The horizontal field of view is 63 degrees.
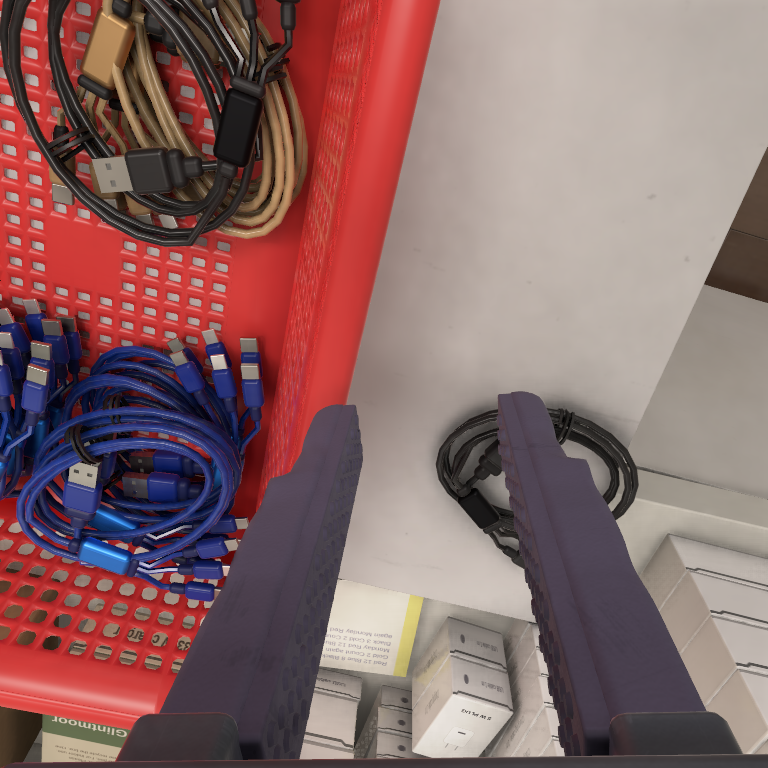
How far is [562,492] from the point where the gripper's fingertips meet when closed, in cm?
5.8

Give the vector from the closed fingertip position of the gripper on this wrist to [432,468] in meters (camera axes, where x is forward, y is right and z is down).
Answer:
(0.167, 0.014, 0.034)

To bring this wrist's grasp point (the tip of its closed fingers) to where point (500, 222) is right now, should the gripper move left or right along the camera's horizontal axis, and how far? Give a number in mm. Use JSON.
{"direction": "right", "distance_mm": 39}

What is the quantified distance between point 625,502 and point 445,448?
98 mm

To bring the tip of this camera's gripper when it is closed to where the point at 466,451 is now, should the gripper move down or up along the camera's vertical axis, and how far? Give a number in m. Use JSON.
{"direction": "down", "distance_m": 0.023}

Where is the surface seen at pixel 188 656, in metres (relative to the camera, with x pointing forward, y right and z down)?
(0.087, -0.027, 0.038)

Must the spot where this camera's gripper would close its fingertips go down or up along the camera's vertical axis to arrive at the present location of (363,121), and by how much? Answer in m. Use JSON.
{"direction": "up", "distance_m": 0.079}

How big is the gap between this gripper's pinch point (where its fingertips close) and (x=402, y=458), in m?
0.167

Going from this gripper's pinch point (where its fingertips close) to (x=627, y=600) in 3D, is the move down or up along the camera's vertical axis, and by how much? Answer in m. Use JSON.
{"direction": "down", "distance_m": 0.019}

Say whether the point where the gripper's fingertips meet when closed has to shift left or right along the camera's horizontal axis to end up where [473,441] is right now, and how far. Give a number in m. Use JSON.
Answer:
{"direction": "right", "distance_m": 0.034}

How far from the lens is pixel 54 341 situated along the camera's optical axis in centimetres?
28.3

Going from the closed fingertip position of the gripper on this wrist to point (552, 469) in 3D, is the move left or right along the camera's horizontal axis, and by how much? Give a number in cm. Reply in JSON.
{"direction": "right", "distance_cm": 2.1}

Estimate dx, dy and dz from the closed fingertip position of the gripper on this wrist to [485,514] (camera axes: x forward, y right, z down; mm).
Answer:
(163, 42, 57)

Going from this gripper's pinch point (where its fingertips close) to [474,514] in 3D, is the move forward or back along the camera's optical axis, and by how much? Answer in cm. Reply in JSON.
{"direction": "forward", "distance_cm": 16.4}

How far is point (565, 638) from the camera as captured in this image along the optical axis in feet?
0.272

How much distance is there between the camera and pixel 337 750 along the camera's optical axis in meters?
0.397

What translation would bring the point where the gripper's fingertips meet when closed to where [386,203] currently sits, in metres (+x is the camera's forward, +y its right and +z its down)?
(0.004, -0.011, -0.061)

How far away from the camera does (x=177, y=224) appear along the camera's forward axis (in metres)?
0.268

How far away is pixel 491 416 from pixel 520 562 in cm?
9.9

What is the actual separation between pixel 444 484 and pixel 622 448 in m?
0.091
